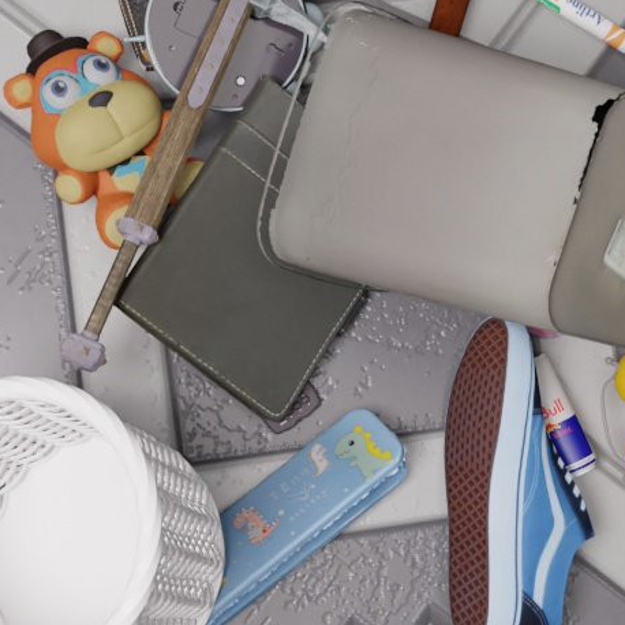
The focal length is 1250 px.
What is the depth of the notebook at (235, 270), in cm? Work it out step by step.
Opposite edges: (303, 103), (145, 331)
Actual size ≈ 20.7 cm
Apparent size = √((303 − 145)² + (331 − 103)²) = 277 px
Distance = focal length × actual size / apparent size = 1250 × 20.7 / 277 = 93.4 cm
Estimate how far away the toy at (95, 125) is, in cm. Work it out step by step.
Opposite edges: (44, 30), (116, 248)
Actual size ≈ 17.3 cm
Apparent size = √((116 − 44)² + (248 − 30)²) = 230 px
Distance = focal length × actual size / apparent size = 1250 × 17.3 / 230 = 94.0 cm
